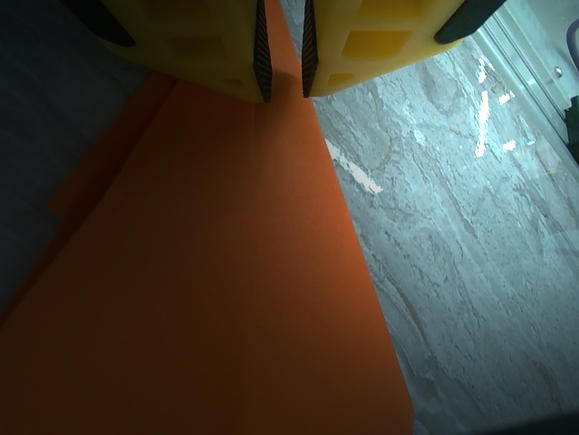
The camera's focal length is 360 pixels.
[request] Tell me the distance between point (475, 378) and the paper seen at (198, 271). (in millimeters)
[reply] distance from point (475, 378) to the paper seen at (198, 271) is roughly 106 mm
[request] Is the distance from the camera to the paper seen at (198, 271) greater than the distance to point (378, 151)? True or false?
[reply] False
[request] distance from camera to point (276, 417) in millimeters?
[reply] The image puts point (276, 417) at a depth of 72 mm.
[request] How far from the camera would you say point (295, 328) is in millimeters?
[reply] Seen from the camera, point (295, 328) lies at a depth of 80 mm.
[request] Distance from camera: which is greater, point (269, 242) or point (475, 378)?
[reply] Of point (269, 242) and point (475, 378), the camera is farther from point (475, 378).
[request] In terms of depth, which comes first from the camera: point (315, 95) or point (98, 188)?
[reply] Between point (98, 188) and point (315, 95), the nearer to the camera turns out to be point (98, 188).
